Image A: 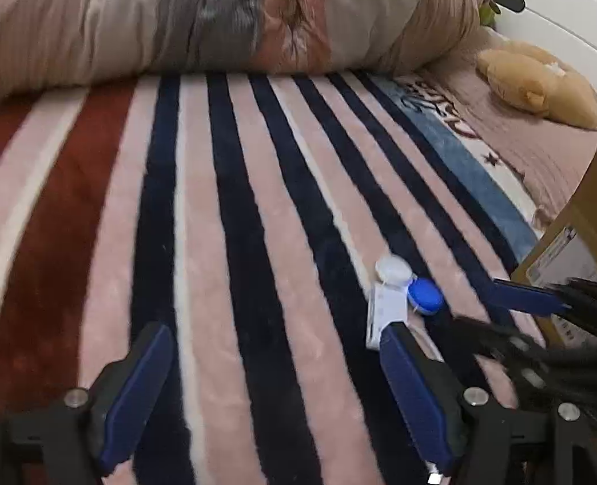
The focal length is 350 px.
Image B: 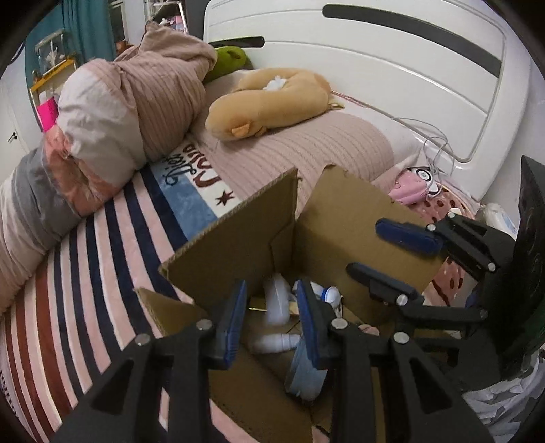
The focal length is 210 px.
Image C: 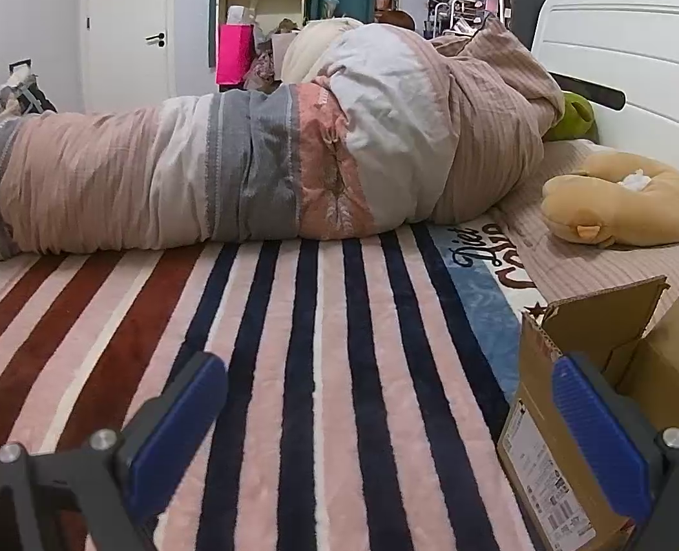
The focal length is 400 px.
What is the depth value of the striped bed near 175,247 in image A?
Somewhere near 25.5cm.

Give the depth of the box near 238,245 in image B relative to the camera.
Maybe 16.7cm.

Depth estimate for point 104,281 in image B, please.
It's roughly 28.9cm from the lens.

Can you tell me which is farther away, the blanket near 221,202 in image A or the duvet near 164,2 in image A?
I think the duvet.

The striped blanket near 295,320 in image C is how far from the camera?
Around 50.8cm.

